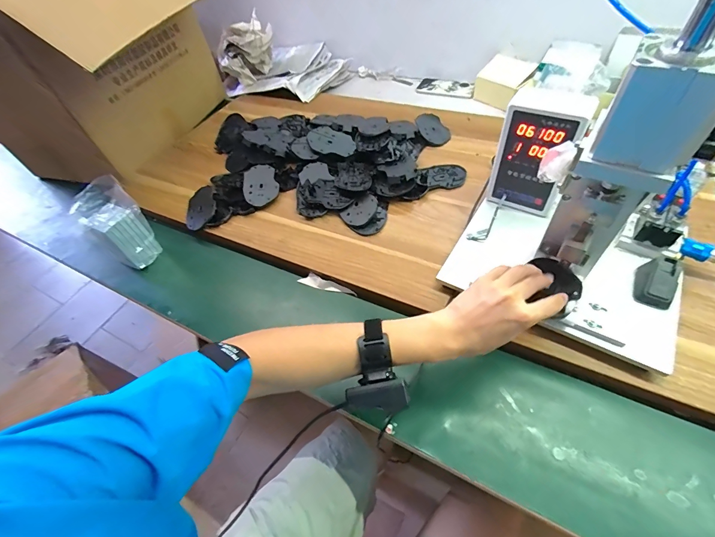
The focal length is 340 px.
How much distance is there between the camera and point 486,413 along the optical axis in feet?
1.480

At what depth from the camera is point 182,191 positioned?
748 millimetres

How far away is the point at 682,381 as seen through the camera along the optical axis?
421mm

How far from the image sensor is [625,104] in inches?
10.25

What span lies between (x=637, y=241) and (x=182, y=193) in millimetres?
856

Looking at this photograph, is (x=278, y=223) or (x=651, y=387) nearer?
(x=651, y=387)

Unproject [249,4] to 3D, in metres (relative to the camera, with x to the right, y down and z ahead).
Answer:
(-0.390, -0.951, 1.210)

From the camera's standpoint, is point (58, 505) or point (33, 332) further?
point (33, 332)

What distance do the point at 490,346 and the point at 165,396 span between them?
12.85 inches

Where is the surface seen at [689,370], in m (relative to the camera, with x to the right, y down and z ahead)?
(0.424, 0.130, 0.429)

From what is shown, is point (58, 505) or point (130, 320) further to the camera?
point (130, 320)

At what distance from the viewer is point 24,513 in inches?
7.30

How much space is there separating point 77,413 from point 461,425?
41.2 centimetres

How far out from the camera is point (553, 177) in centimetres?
38.8

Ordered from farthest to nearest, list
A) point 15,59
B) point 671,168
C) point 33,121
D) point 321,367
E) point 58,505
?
point 33,121 → point 15,59 → point 321,367 → point 671,168 → point 58,505

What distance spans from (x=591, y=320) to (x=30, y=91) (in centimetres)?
107.0

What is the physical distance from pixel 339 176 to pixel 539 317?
48.4 cm

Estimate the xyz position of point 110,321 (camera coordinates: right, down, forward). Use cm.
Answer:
(-108.1, 23.2, 146.8)

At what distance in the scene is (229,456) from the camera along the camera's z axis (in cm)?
114.0

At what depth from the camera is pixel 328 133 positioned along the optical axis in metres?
0.762

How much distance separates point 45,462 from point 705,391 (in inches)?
25.67

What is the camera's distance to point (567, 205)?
1.318 ft

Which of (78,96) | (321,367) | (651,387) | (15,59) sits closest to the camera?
(321,367)
